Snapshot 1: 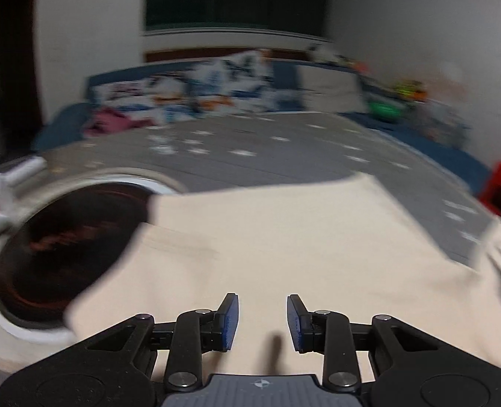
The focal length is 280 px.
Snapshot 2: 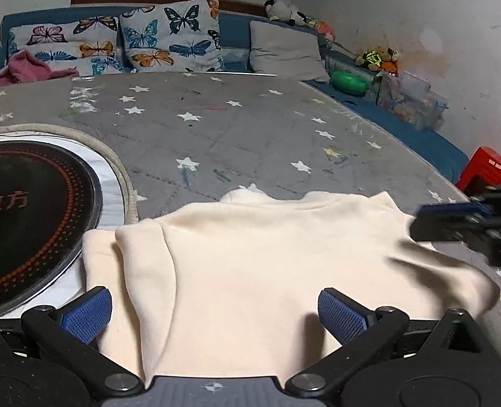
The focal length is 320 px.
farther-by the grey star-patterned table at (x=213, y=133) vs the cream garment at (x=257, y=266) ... 18.4 centimetres
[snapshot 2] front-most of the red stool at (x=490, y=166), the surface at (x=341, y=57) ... The red stool at (x=490, y=166)
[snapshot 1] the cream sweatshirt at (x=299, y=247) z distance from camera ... 24.3 centimetres
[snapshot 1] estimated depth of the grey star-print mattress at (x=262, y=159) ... 41.0 centimetres
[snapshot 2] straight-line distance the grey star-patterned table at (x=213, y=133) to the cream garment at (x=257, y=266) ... 22.4 centimetres
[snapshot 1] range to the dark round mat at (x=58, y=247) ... 24.0 centimetres
